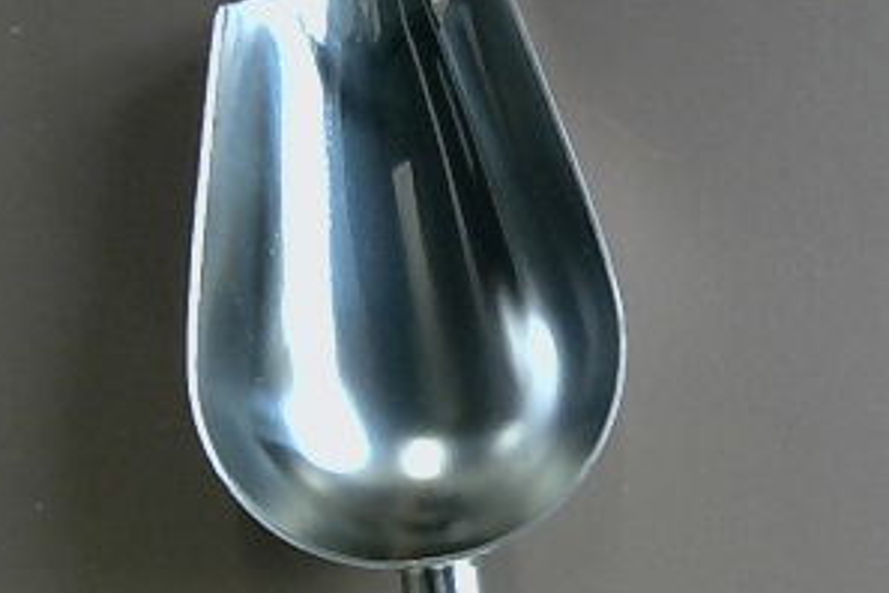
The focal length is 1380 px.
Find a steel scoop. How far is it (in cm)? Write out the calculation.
Pixel: (405, 303)
Endpoints: (228, 488), (573, 488)
Span in the image = 573 − 228 = 345 px
Actual span ≈ 7.4 cm
Depth = focal length × actual span ÷ span in the image = 1380 × 7.4 ÷ 345 = 29.6 cm
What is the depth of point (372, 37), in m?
0.327
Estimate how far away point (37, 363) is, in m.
0.346
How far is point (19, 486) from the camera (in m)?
0.347
